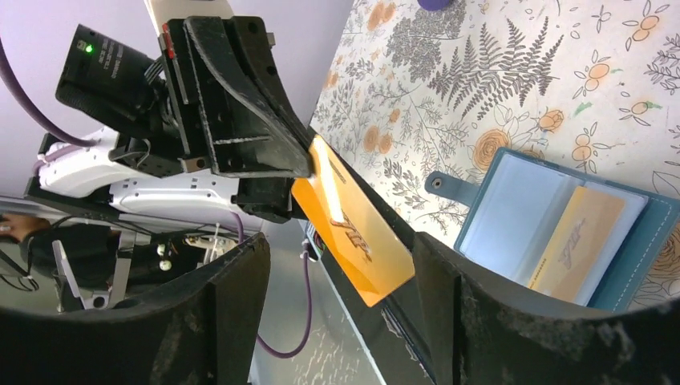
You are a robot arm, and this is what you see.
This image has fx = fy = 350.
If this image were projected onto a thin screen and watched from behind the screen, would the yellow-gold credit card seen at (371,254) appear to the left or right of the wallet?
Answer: right
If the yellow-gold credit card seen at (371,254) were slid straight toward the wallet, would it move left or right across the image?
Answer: right
